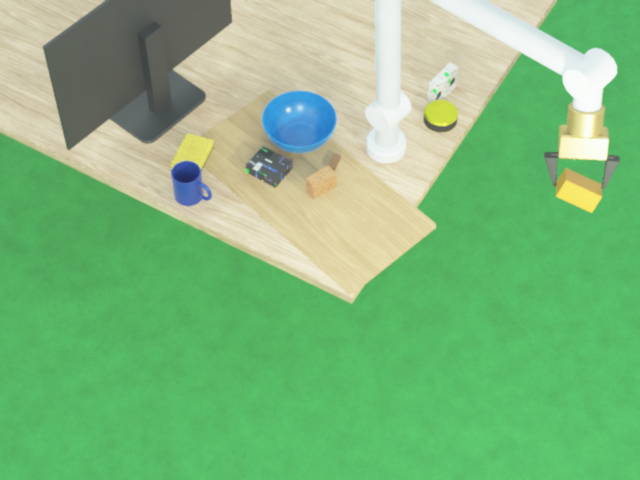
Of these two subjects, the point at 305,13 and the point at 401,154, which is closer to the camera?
the point at 401,154

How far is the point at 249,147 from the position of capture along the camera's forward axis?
10.841 ft

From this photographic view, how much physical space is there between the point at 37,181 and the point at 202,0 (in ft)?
3.94

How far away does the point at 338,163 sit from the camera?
3.27m

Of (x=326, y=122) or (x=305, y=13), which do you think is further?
(x=305, y=13)

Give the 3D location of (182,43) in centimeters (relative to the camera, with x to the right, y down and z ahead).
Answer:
(-34.1, -48.7, 331.8)

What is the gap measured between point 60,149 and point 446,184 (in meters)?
1.40

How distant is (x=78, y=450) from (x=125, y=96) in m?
1.04

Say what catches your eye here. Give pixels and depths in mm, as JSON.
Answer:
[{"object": "block", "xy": [578, 190], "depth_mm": 2818}, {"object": "bowl", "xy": [299, 121], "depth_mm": 3345}]

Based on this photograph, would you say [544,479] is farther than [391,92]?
Yes

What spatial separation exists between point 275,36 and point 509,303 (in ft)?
3.57

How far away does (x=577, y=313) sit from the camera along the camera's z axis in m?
3.95

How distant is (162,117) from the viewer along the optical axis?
10.992 ft

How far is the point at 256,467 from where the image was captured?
3660 millimetres

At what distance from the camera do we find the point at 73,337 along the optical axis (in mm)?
3901

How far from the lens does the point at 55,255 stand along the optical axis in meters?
4.07

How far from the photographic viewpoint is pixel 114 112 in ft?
10.68

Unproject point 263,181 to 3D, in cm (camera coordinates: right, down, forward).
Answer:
(-13.7, -14.2, 324.0)
